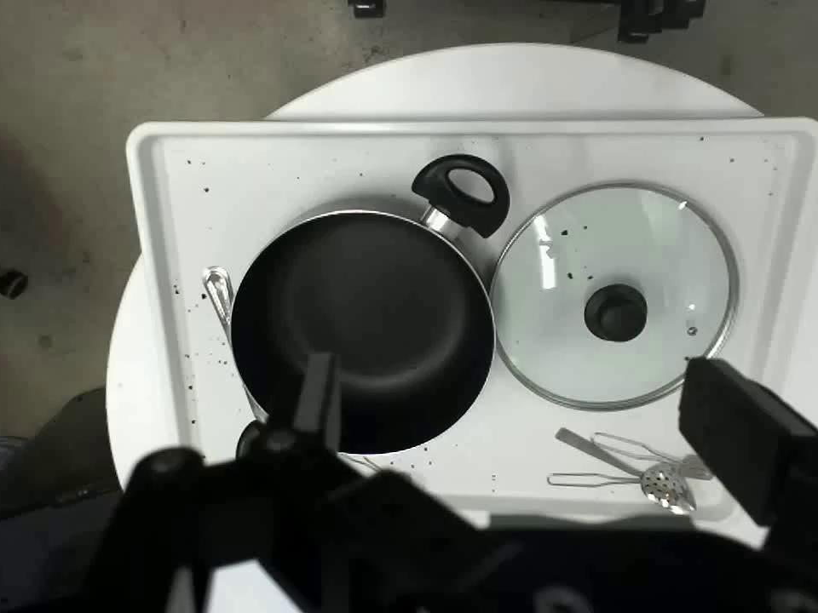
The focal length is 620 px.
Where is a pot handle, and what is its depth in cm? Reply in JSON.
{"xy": [438, 188], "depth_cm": 53.0}
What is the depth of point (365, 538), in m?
0.087
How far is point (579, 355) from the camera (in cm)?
67.6
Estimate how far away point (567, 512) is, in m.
0.754
